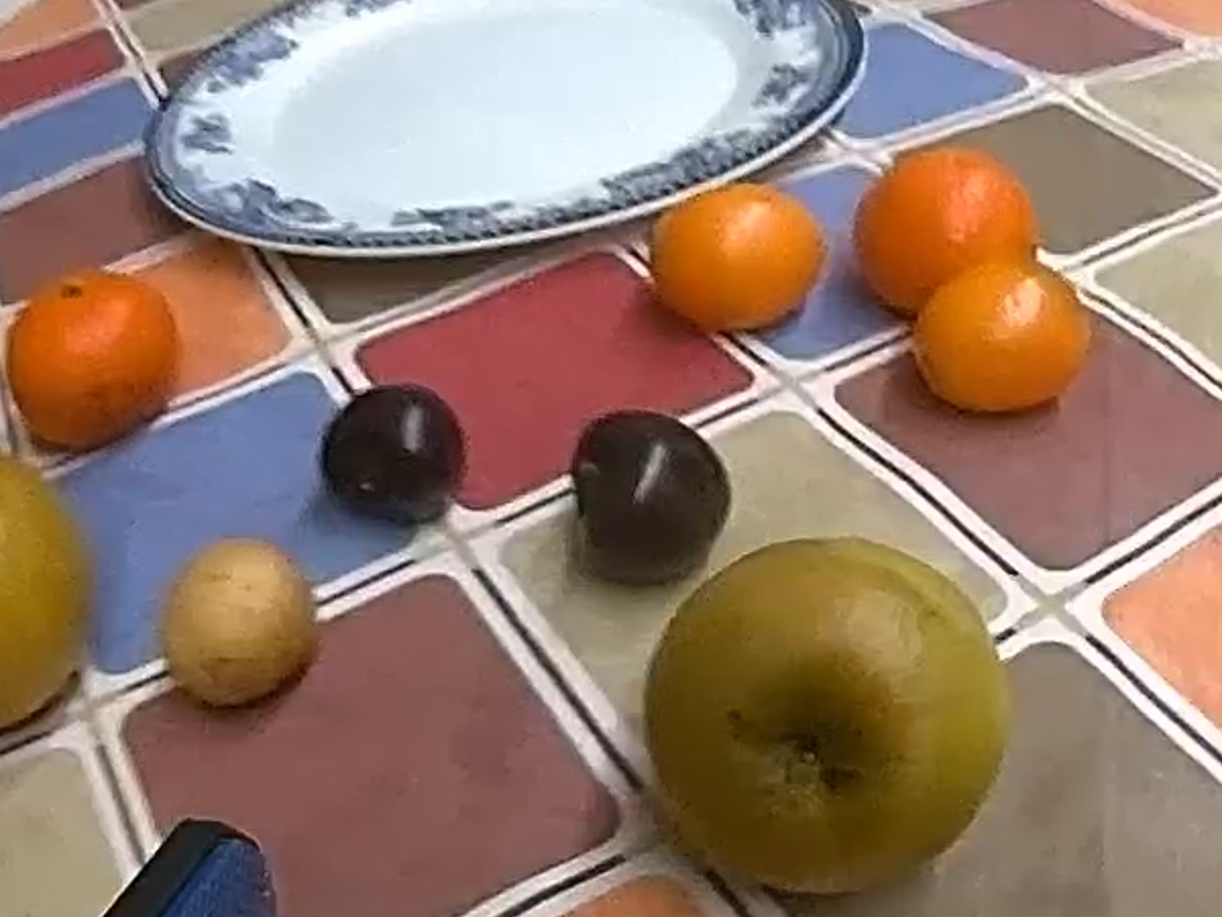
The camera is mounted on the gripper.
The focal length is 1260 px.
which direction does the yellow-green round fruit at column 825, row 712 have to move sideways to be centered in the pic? Left.
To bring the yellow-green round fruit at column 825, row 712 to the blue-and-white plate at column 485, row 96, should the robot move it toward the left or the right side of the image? Left.
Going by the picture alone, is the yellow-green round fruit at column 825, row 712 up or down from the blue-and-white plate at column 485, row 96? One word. Down.
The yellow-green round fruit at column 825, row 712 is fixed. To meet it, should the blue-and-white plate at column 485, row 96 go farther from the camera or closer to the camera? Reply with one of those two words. Closer.
